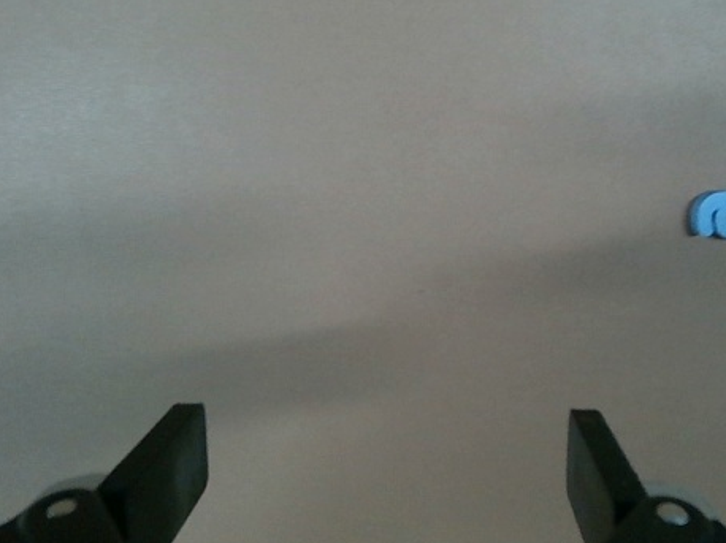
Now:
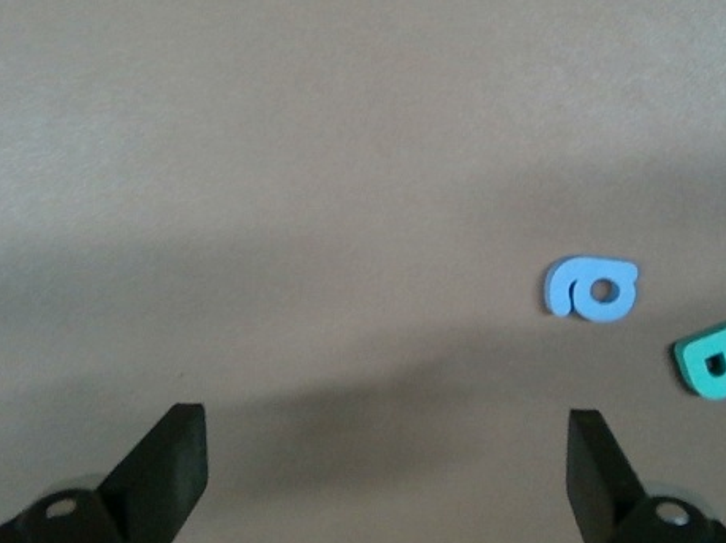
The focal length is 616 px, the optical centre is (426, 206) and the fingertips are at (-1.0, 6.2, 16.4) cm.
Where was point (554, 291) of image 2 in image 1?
[700, 218]
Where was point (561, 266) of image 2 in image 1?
[705, 199]
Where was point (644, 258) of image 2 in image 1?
out of view
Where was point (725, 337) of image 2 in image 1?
out of view
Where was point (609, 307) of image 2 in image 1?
out of view
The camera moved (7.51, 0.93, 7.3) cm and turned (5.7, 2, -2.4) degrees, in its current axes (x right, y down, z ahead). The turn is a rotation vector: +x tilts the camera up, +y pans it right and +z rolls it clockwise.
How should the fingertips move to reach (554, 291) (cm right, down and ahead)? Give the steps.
In image 1: (700, 218)
Lens distortion: small
With the camera's turn undone = (700, 218) rotated by (-5.7, -2, 2.4) degrees = (675, 290)
Disparity in x = 675 - 554 = 121 px
Pixels from centre = 675 - 426 = 249 px
Depth = (focal length * move right - pixels from centre * move ahead) / disparity = (616 * 7.51 - 249 * 7.3) / 121 = (4626.16 - 1817.7) / 121 = 2808.46 / 121 = 23.2 cm
Right of the camera = (x - centre x) * depth / focal length = (554 - 426) * 23.2 / 616 = 4.8 cm
Down from the camera = (y - centre y) * depth / focal length = (291 - 206) * 23.2 / 616 = 3.2 cm
Offset = (right, down, depth) - fingertips = (4.8, 3.2, 23.2) - (-1.0, 6.2, 16.4) = (5.8, -3.0, 6.8) cm
Between the fingers? no
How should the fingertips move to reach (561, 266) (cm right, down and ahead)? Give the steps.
In image 1: (705, 199)
Lens distortion: small
With the camera's turn undone = (705, 199) rotated by (-5.7, -2, 2.4) degrees = (679, 271)
Disparity in x = 679 - 561 = 118 px
Pixels from centre = 679 - 426 = 253 px
Depth = (focal length * move right - pixels from centre * move ahead) / disparity = (616 * 7.51 - 253 * 7.3) / 118 = (4626.16 - 1846.9) / 118 = 2779.26 / 118 = 23.6 cm
Right of the camera = (x - centre x) * depth / focal length = (561 - 426) * 23.6 / 616 = 5.2 cm
Down from the camera = (y - centre y) * depth / focal length = (266 - 206) * 23.6 / 616 = 2.3 cm
Offset = (right, down, depth) - fingertips = (5.2, 2.3, 23.6) - (-1.0, 6.2, 16.4) = (6.2, -3.9, 7.2) cm
Between the fingers? no
